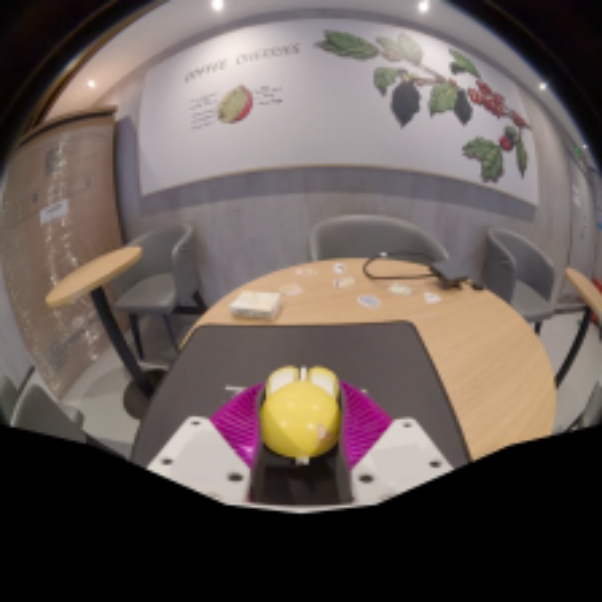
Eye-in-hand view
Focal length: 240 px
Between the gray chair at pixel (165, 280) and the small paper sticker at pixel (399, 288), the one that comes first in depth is the small paper sticker.
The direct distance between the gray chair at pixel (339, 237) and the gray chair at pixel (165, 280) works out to 1145 mm.
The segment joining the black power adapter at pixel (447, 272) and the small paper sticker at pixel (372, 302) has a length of 164 mm.
